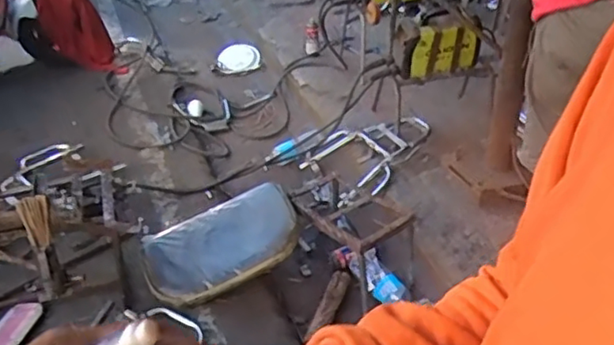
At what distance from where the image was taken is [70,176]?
1.83 m

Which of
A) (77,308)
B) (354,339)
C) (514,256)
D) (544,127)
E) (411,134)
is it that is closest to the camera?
(354,339)

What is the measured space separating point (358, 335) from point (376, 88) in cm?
232.6

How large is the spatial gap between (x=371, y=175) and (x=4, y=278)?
1278mm

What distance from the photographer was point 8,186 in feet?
7.29

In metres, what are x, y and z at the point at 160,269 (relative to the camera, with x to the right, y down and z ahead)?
(-0.456, 0.301, 1.946)

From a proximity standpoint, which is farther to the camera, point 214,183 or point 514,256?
point 214,183

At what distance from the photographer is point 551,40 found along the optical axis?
1354 millimetres

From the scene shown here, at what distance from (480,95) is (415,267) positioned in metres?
1.13

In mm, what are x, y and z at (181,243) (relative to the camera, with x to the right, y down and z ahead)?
(-392, 221, 1957)

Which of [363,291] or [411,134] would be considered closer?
[363,291]

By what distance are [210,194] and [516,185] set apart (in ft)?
3.64

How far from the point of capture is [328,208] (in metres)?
2.35

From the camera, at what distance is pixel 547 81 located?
139.4 cm

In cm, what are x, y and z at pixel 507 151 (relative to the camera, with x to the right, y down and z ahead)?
(70.4, -7.4, 219.8)

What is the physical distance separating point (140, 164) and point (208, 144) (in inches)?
15.04

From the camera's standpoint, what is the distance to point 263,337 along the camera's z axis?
181.5 cm

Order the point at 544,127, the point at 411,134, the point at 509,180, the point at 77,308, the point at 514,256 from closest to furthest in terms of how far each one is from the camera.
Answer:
the point at 514,256 < the point at 544,127 < the point at 77,308 < the point at 509,180 < the point at 411,134

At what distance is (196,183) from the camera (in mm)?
2462

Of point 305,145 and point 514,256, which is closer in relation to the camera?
point 514,256

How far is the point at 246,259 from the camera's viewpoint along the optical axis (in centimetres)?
190.0

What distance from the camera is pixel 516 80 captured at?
207.0 cm

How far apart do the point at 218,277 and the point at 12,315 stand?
1.897 feet
